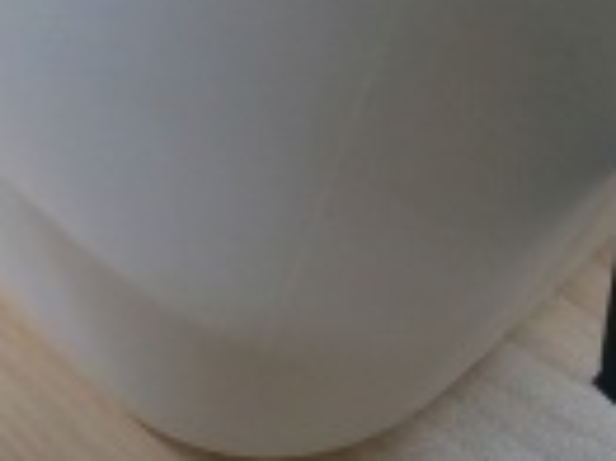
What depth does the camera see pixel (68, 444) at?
5.8 inches
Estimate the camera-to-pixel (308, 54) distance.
3.2 inches
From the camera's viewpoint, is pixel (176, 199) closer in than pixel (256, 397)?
Yes
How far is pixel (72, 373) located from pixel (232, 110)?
3.2 inches
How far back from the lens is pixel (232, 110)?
3.4 inches
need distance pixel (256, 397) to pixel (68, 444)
1.5 inches
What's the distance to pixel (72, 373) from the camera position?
6.1 inches
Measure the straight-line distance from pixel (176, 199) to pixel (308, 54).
1.0 inches
